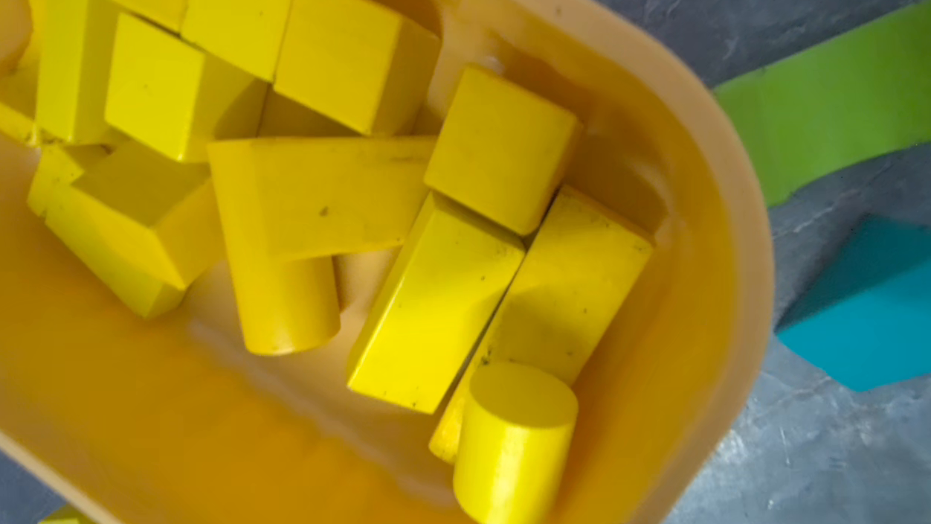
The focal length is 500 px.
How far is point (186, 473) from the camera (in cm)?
15.4
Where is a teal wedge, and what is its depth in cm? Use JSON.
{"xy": [923, 307], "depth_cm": 11.4}
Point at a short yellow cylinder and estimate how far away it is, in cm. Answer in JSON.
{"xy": [514, 446], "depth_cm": 12.4}
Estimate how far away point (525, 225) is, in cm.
12.8
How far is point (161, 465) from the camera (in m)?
0.15
